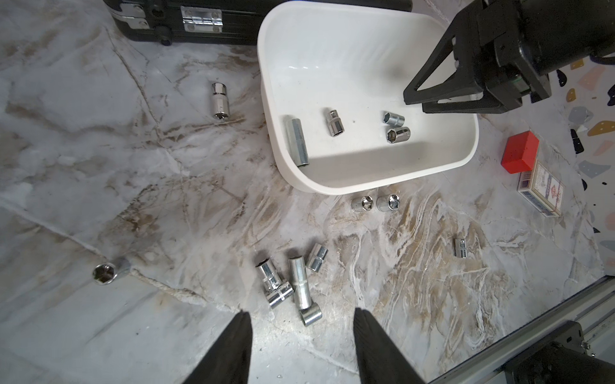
Of the gripper's right or left sides in the wrist camera view, which one has the short chrome socket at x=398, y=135?
Options: left | right
right
Scanning the gripper right-to-left across the camera view, does it line up with the short chrome socket after or before crossing where it is now?
Options: before | after
before
